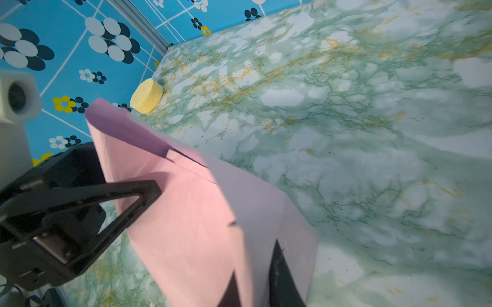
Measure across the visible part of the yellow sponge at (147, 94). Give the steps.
Physical size: about 9.6 cm
Endpoints: (137, 110), (156, 83)
Apparent size = sqrt((156 - 137)^2 + (110 - 83)^2) = 33 px
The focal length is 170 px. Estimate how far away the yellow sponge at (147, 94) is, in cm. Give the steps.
Depth = focal length * physical size / apparent size = 170 * 9.6 / 33 = 49.5 cm
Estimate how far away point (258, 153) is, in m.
0.280
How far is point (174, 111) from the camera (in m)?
0.453
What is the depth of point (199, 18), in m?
0.561
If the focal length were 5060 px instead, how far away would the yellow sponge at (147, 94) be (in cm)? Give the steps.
Depth = focal length * physical size / apparent size = 5060 * 9.6 / 33 = 1472.0 cm
